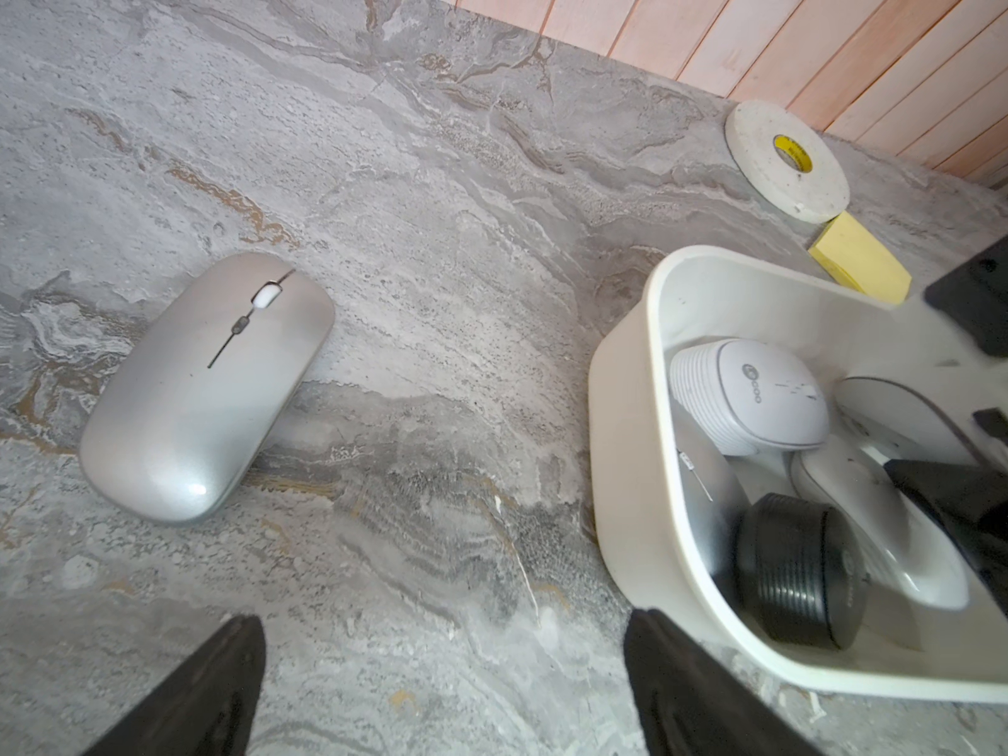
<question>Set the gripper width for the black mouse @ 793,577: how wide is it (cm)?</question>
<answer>5.4</answer>
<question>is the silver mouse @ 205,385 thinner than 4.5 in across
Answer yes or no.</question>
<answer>yes</answer>
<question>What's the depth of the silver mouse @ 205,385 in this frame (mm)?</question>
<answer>152</answer>
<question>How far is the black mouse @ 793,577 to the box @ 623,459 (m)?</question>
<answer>0.077</answer>
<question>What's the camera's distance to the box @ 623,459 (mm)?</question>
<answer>172</answer>
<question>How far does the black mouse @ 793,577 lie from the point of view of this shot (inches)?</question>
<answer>6.5</answer>
